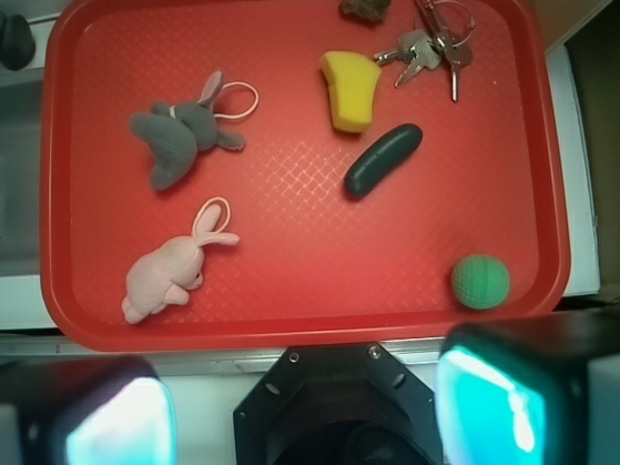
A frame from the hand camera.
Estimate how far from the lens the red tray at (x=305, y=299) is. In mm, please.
275
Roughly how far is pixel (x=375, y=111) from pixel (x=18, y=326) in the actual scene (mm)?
334
